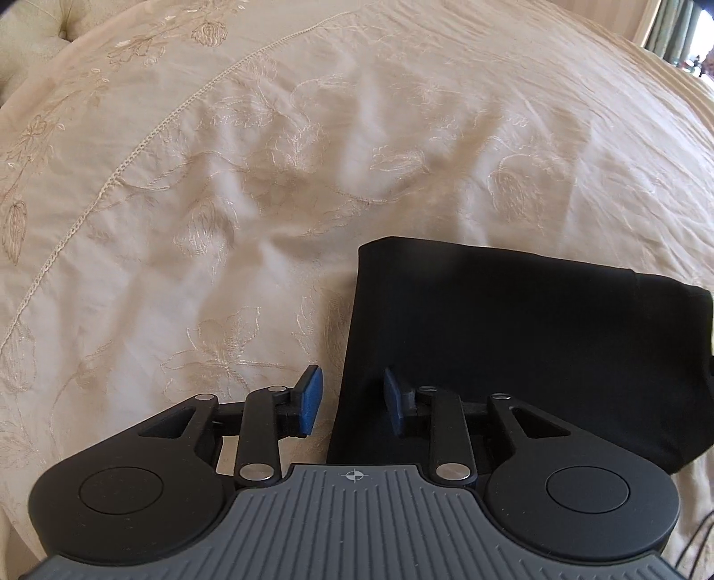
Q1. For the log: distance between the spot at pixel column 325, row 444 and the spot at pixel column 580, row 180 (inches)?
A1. 11.7 inches.

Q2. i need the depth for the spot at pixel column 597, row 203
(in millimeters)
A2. 224 millimeters.

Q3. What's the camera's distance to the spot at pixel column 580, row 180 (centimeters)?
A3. 23.4 centimeters.

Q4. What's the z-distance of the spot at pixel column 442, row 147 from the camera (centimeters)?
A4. 23.4 centimeters.

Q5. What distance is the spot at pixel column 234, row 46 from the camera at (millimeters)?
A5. 241 millimeters.

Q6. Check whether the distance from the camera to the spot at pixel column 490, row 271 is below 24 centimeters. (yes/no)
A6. Yes.

